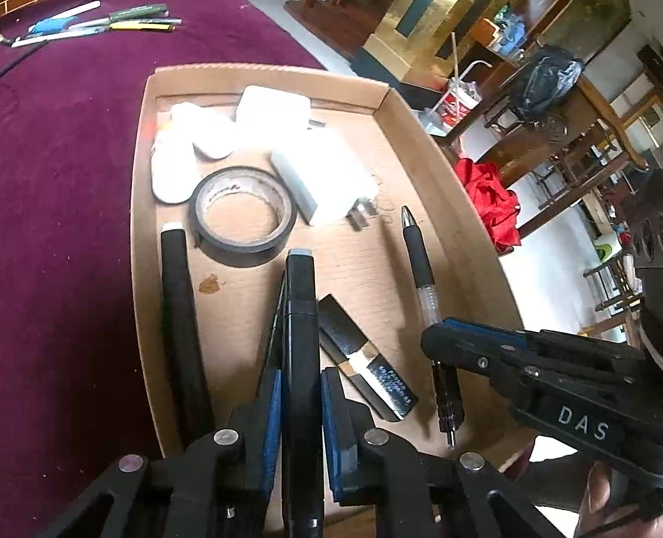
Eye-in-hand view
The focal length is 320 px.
Figure out whether the spot at (150, 233) or the spot at (221, 143) is nearer the camera.
The spot at (150, 233).
Which is the far one, the spot at (312, 322) or the spot at (425, 471)?
The spot at (312, 322).
Depth to the spot at (231, 75), please. In cm, please.
About 19.6 cm.
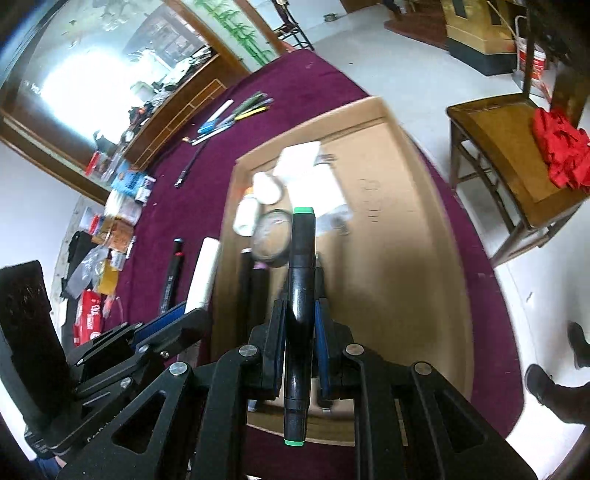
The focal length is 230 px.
Figure out whether the spot at (335, 243) or the spot at (415, 76) is nearer the camera.
The spot at (335, 243).
Which is the far one, the spot at (249, 423) or the spot at (125, 239)?
The spot at (125, 239).
Depth to the spot at (327, 392), please. In cm, please.
About 6.6 cm.
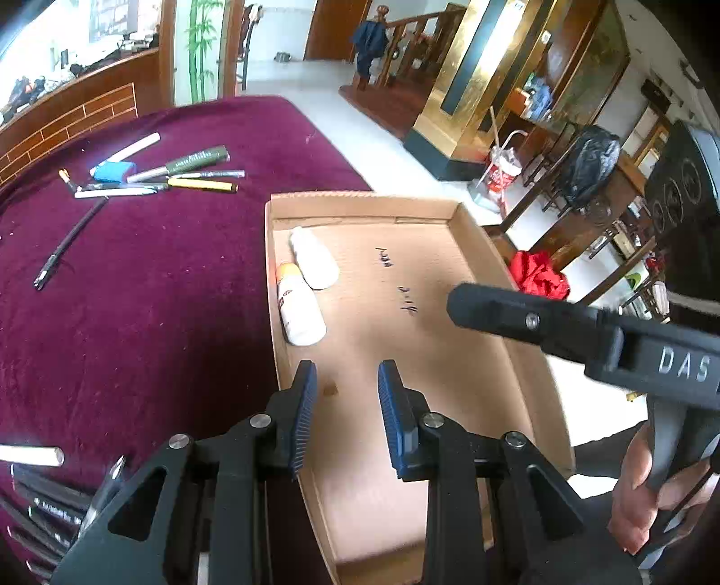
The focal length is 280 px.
Figure out whether the spot at (279, 524) or the spot at (338, 140) is nearer the camera.
The spot at (279, 524).
Which is the far one, the spot at (500, 262) or the spot at (189, 300)?
The spot at (500, 262).
Depth to the spot at (428, 257), please. In cm, please.
About 26.6 cm.
